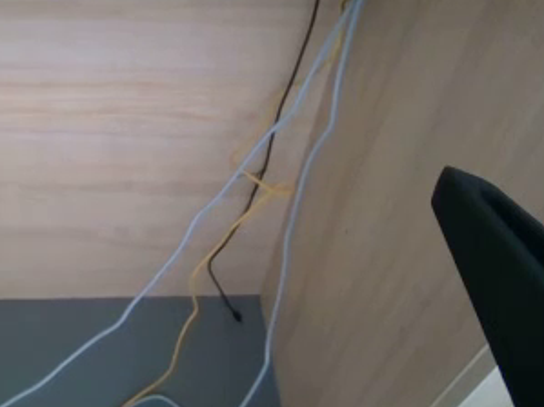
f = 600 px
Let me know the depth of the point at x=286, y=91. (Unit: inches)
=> 33.9
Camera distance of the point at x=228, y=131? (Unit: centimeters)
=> 90.3
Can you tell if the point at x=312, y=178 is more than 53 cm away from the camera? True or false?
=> True.
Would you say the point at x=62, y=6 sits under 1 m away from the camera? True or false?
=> True.
